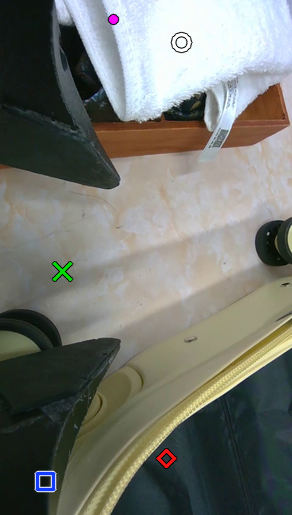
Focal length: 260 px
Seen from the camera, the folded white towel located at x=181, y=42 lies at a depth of 14.0 cm.
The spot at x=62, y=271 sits 19.6 cm from the camera.
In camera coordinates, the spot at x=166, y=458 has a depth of 20.8 cm.
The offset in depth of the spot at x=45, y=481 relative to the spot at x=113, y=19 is -6.5 cm.
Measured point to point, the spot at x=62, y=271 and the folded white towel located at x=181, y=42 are 16.0 cm apart.
